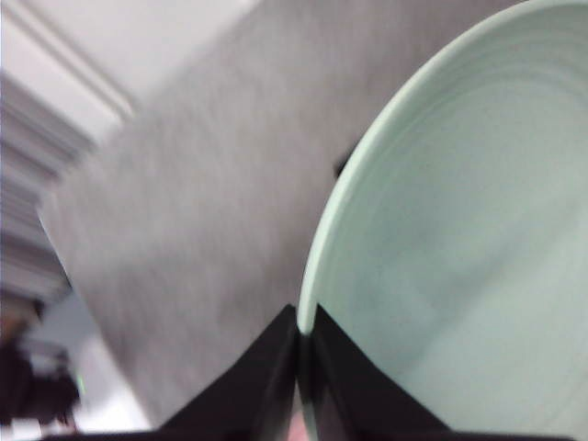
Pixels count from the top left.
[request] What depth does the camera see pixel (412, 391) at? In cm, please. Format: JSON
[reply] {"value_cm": 14.9}
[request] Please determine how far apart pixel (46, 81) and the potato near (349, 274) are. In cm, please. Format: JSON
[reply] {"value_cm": null}
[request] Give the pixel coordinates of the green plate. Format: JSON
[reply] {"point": [459, 231]}
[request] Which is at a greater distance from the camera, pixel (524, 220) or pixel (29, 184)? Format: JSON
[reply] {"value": "pixel (29, 184)"}
